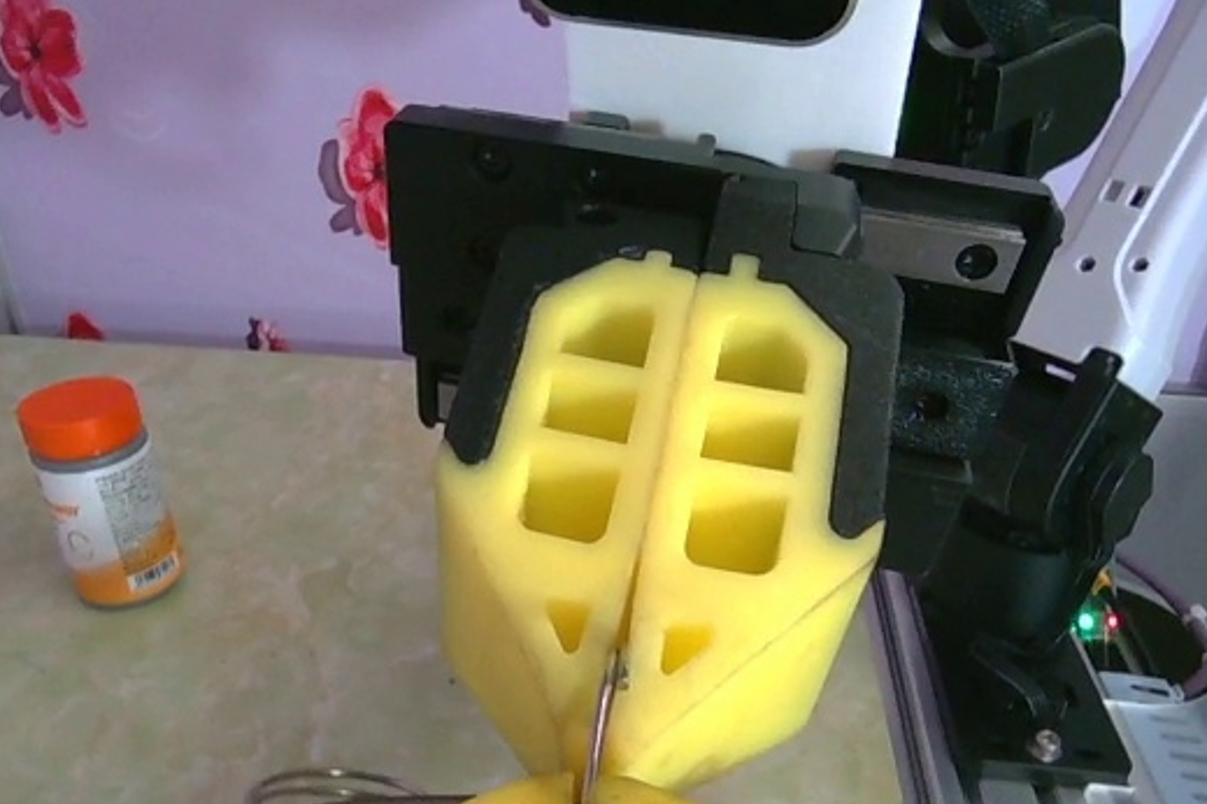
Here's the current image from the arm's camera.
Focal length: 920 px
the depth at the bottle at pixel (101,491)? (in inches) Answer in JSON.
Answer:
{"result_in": 17}
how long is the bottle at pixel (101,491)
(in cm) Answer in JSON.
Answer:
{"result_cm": 11}
